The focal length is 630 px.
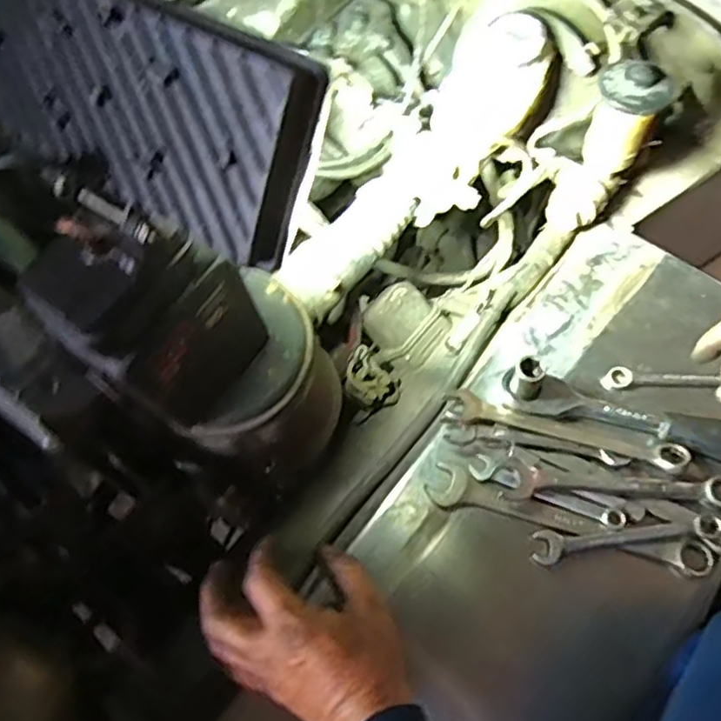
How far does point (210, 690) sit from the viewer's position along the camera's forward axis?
513mm

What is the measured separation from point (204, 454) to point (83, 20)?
1.114ft

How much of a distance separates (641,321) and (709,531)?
7.67 inches

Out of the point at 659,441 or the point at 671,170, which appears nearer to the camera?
the point at 659,441

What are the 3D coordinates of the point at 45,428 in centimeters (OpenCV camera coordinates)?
(-22.2, 4.8, 45.0)

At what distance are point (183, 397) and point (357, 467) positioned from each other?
8.65 inches

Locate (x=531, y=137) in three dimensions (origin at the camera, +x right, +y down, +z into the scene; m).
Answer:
(0.167, -0.216, 0.608)

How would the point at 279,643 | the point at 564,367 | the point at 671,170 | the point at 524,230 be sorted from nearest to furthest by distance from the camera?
the point at 279,643, the point at 564,367, the point at 671,170, the point at 524,230

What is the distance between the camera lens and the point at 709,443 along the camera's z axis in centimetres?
52.5

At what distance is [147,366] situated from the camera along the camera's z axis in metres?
0.407

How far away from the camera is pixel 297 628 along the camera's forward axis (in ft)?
1.330

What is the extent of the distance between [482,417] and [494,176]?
29.1 cm

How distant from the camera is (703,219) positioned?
1.135 m

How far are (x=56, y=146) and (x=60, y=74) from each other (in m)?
0.037

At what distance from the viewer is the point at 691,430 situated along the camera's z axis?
52.9cm

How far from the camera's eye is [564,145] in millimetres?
668

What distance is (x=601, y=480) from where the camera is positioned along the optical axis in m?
0.527

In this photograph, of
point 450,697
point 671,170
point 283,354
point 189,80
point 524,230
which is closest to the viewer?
point 189,80

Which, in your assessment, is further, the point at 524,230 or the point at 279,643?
the point at 524,230

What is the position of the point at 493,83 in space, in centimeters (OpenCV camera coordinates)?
(12.1, -25.2, 56.7)

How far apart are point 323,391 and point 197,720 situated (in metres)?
0.300

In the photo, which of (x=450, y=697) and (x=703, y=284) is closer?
(x=703, y=284)

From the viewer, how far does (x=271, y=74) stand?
26.7 centimetres
